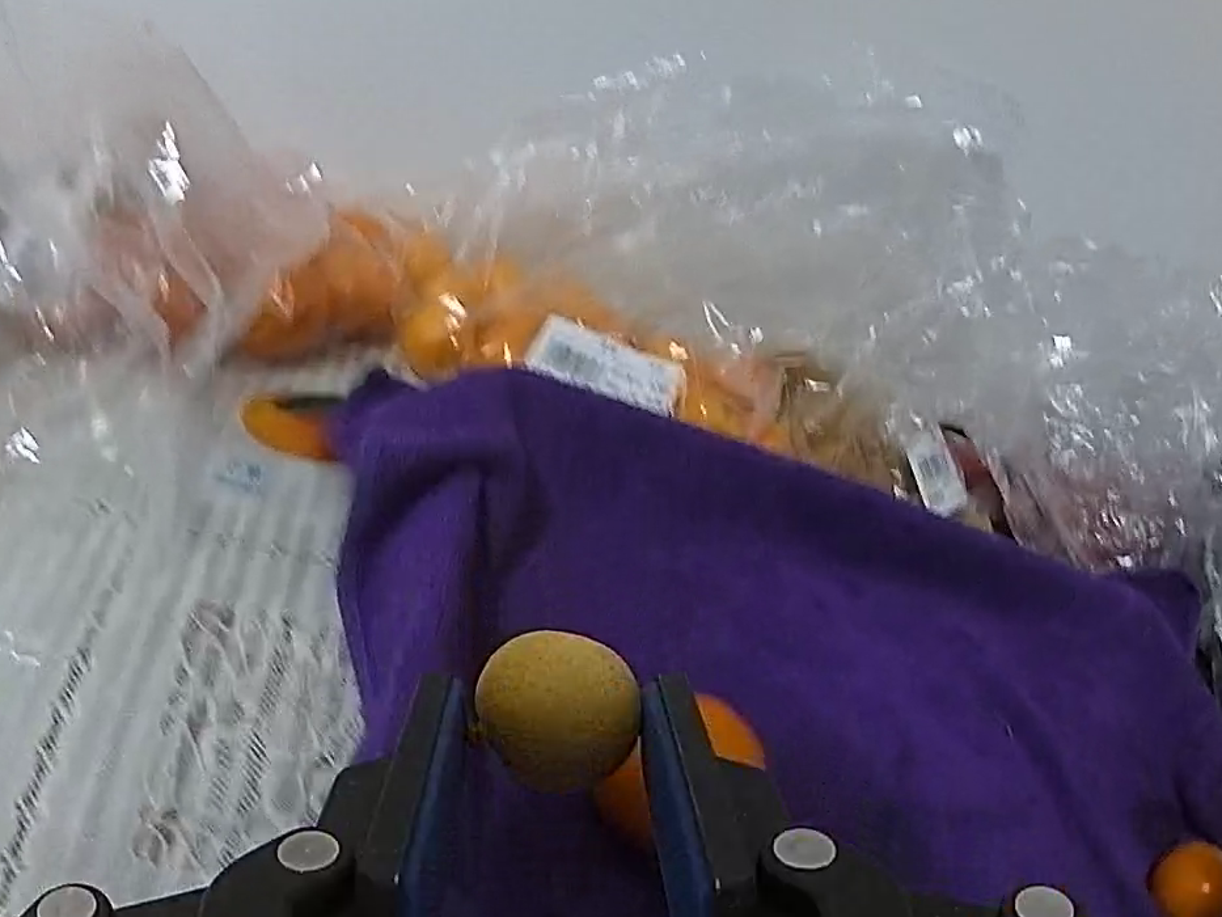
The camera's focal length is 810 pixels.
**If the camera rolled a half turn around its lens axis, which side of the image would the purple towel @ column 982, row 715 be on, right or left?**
Left

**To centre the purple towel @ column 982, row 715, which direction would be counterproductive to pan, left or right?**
Left

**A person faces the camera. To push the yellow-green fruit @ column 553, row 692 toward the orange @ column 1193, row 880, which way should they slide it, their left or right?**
Left

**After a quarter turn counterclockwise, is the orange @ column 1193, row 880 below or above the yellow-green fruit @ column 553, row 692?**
Above

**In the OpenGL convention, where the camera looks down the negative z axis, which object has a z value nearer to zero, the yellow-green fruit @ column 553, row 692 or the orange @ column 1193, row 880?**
The yellow-green fruit

